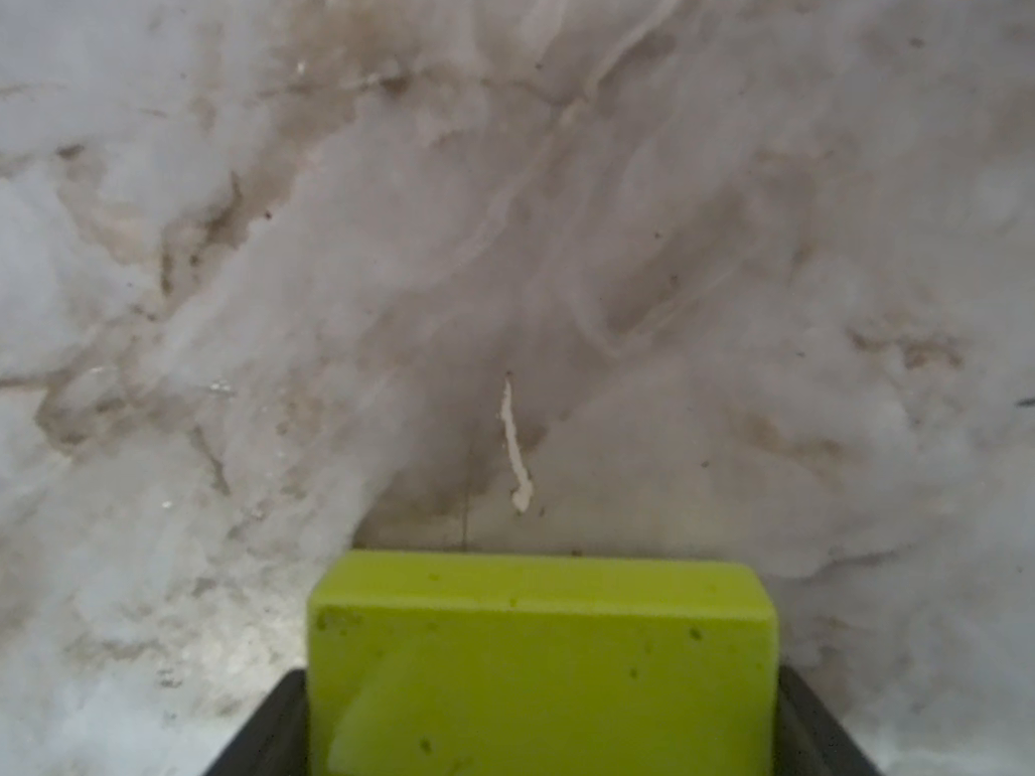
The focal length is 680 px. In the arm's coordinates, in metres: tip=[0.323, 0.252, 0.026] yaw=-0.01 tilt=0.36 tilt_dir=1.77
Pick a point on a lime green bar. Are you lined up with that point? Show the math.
Lime green bar: at (542, 703)
Going straight down, the gripper lands at: (533, 704)
Gap right in the image ≈ 0.002 m
Gap up in the image ≈ 0.007 m
Image right, in the arm's axes = (cos(yaw), sin(yaw)) = (cos(-0.01), sin(-0.01)) = (1.000, -0.010)
Image up, in the arm's axes = (-sin(yaw), cos(yaw)) = (0.010, 1.000)
Move = gap right * image right + gap up * image up = 0.002 * (1.000, -0.010) + 0.007 * (0.010, 1.000) = (0.002, 0.007) m
New position = tip + move = (0.323, 0.252) + (0.002, 0.007) = (0.325, 0.259) m
Length of the move = sqrt(0.002^2 + 0.007^2) = 0.007 m
Lined up (within 0.02 m)? 0.007 < 0.02, so yes
